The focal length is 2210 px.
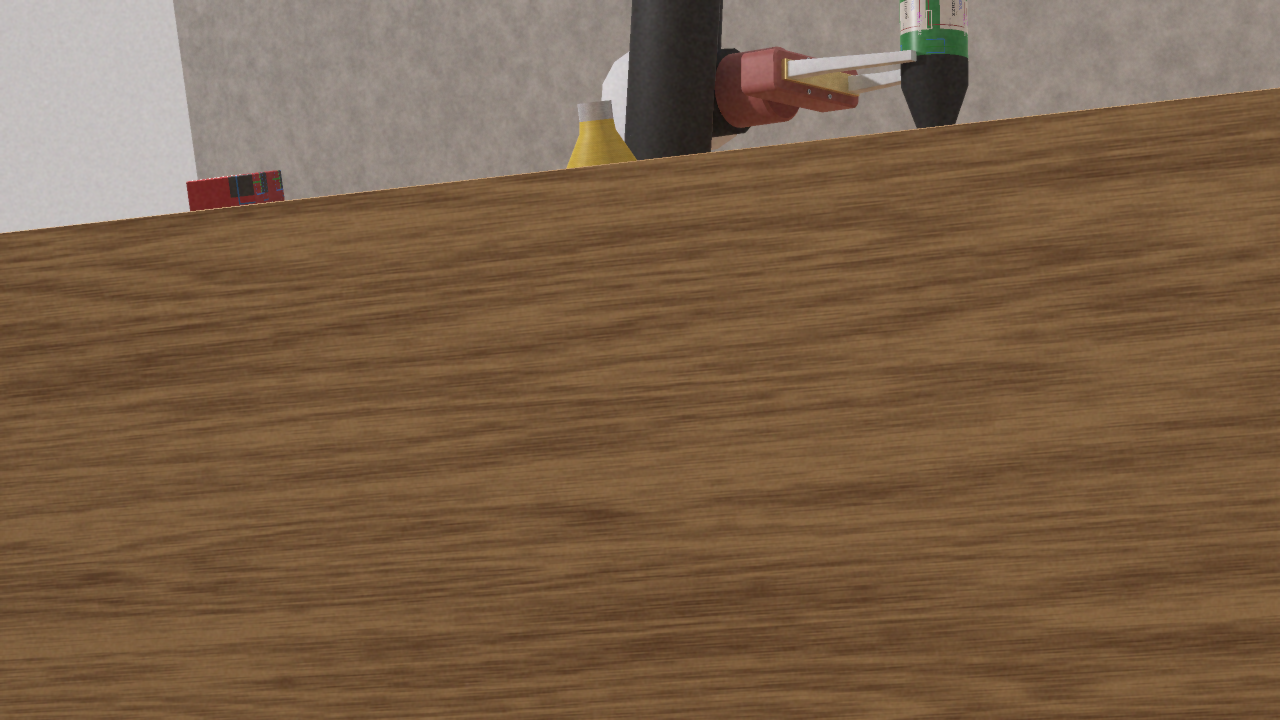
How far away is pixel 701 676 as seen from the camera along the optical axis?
1317mm

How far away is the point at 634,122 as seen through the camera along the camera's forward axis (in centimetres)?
206.3

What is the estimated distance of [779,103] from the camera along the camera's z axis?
2.070 metres

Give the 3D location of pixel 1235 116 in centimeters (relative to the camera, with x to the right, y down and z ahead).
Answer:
(32.5, -13.3, 120.5)

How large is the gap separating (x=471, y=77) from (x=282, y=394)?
4.950 metres

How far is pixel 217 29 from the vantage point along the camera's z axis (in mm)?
7008

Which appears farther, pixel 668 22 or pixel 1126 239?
pixel 668 22

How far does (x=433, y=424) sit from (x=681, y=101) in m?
0.780

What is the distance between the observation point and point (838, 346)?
1272 mm

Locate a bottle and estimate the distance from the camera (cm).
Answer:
(935, 59), 194.3 cm

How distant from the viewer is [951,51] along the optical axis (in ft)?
6.382

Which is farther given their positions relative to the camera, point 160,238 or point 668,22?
point 668,22

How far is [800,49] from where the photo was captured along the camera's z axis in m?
5.401

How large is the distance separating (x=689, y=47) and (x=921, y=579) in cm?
87.2

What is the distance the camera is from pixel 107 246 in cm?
136.8

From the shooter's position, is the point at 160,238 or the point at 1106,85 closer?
the point at 160,238

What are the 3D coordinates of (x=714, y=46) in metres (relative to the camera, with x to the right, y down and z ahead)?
(0.069, -0.292, 2.059)

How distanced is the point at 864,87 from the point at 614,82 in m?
0.240
